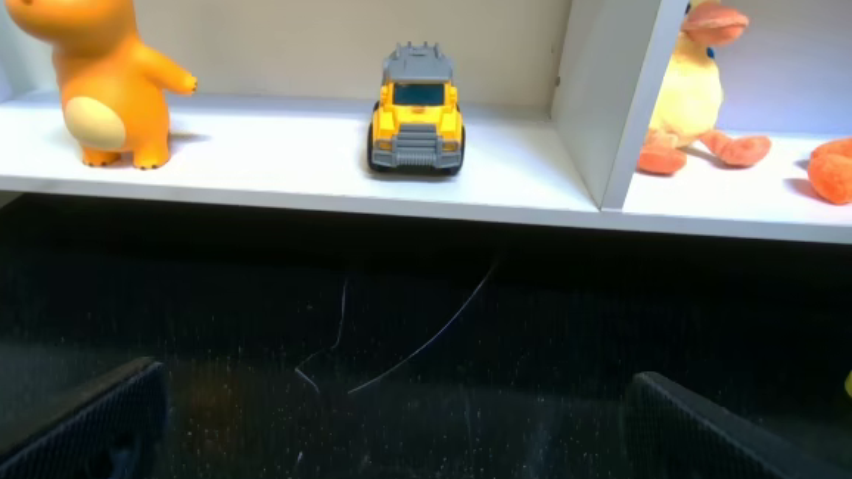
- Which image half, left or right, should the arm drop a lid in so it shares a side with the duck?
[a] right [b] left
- a
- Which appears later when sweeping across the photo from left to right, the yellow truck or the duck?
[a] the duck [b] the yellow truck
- a
